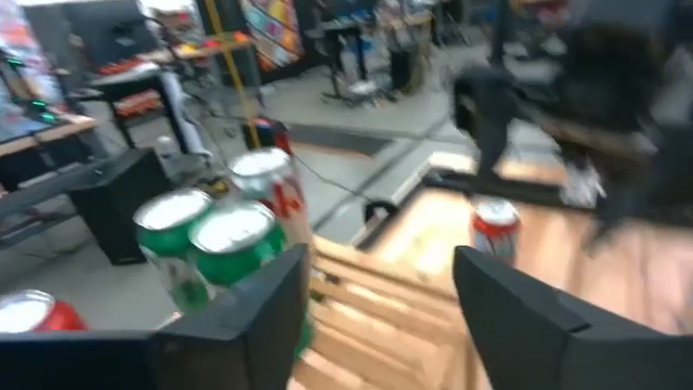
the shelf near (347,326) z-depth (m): 0.30
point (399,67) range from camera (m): 4.50
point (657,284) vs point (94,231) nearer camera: point (657,284)
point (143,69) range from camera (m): 2.86
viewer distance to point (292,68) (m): 5.67
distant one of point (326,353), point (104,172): point (104,172)
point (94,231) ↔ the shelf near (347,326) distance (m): 2.30
